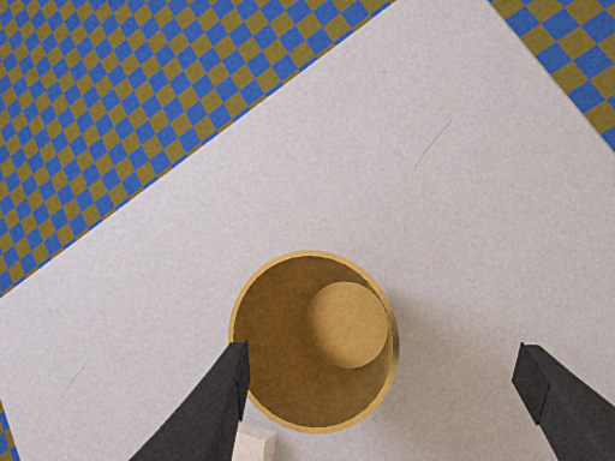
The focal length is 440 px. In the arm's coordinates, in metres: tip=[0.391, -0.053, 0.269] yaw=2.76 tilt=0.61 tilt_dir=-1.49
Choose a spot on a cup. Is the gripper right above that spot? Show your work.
Cup: pixel (316, 341)
Where the gripper would land if it went straight down: (425, 312)
Error right in the image ≈ -0.071 m
Error up in the image ≈ -0.021 m
Image right, in the arm's axes = (cos(yaw), sin(yaw)) = (cos(2.76), sin(2.76)) = (-0.928, 0.372)
Image up, in the arm's axes = (-sin(yaw), cos(yaw)) = (-0.372, -0.928)
Move = error right × image right + error up × image up = -0.071 × (-0.928, 0.372) + (-0.021) × (-0.372, -0.928) = (0.074, -0.007) m
Target = tip + move = (0.391, -0.053) + (0.074, -0.007) = (0.465, -0.060) m
Length of the move = √(0.074² + (-0.007)²) = 0.074 m
Lined up (within 0.02 m)? 0.074 ≥ 0.02, so no
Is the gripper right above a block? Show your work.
Block: pixel (254, 443)
Where the gripper would land if it went straight down: (425, 312)
Error right in the image ≈ -0.110 m
Error up in the image ≈ -0.087 m
Image right, in the arm's axes = (cos(yaw), sin(yaw)) = (cos(2.76), sin(2.76)) = (-0.928, 0.372)
Image up, in the arm's axes = (-sin(yaw), cos(yaw)) = (-0.372, -0.928)
Move = error right × image right + error up × image up = -0.110 × (-0.928, 0.372) + (-0.087) × (-0.372, -0.928) = (0.134, 0.040) m
Target = tip + move = (0.391, -0.053) + (0.134, 0.040) = (0.525, -0.013) m
Length of the move = √(0.134² + 0.040²) = 0.140 m
Lined up (within 0.02 m)? 0.140 ≥ 0.02, so no
